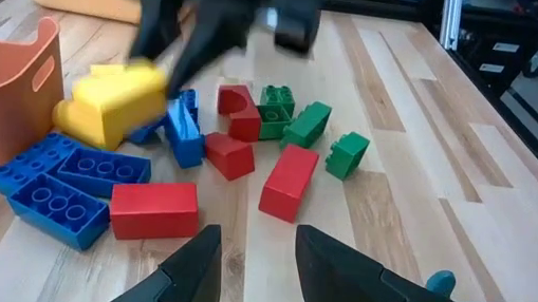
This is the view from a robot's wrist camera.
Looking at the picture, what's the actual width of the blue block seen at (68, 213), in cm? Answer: I'd say 3.6 cm.
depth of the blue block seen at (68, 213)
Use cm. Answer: Around 23.9 cm.
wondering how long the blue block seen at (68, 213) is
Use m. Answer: I'd guess 0.069 m.
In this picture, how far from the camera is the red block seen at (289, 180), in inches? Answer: About 10.6 in from the camera.
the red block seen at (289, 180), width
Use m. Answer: That'd be about 0.029 m.
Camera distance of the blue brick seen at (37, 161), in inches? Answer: The camera is 10.5 in from the blue brick seen at (37, 161).
